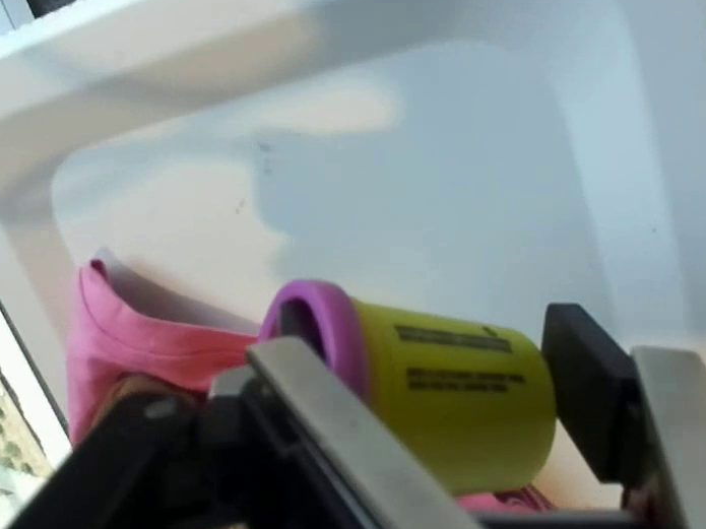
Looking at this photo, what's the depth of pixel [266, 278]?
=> 0.256 m
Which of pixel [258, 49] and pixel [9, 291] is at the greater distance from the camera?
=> pixel [9, 291]
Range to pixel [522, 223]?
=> 0.218 m
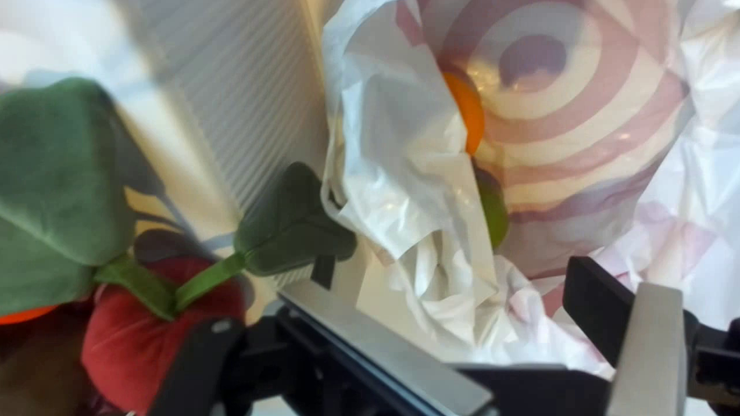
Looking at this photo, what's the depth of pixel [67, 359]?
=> 0.258 m
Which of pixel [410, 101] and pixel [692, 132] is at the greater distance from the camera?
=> pixel [692, 132]
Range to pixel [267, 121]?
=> 0.246 m
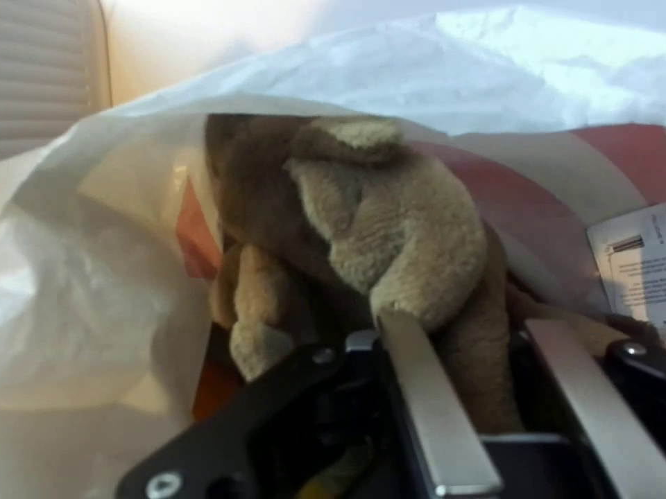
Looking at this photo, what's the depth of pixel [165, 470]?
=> 0.080 m
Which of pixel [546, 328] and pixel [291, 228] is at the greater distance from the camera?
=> pixel [291, 228]
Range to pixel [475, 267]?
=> 0.124 m
